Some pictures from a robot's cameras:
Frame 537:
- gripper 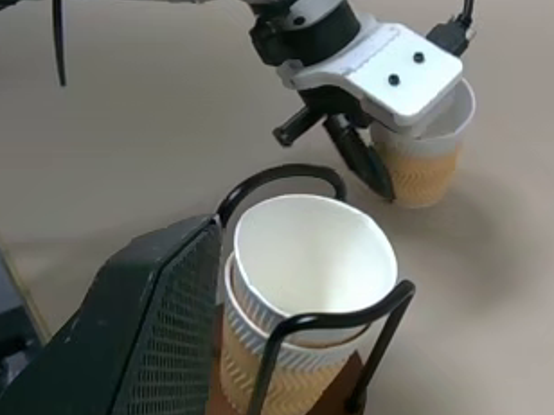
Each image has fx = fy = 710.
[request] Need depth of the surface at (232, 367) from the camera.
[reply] Around 0.345 m
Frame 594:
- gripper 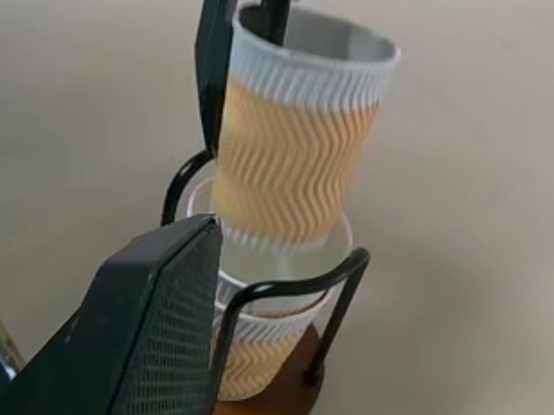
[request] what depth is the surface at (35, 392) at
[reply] Around 0.067 m
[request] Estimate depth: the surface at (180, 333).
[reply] Around 0.084 m
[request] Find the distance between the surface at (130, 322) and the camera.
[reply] Around 0.072 m
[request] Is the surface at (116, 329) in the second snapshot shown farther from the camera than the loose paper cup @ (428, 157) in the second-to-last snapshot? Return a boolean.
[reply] False
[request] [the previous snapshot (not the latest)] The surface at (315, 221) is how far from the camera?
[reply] Around 0.333 m
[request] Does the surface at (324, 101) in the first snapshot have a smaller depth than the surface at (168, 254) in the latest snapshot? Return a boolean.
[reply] False
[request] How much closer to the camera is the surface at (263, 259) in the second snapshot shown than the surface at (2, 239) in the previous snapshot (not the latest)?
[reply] 0.147 m
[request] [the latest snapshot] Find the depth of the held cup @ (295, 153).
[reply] Around 0.267 m
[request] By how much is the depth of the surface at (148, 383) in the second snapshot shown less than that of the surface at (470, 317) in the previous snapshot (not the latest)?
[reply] 0.364 m
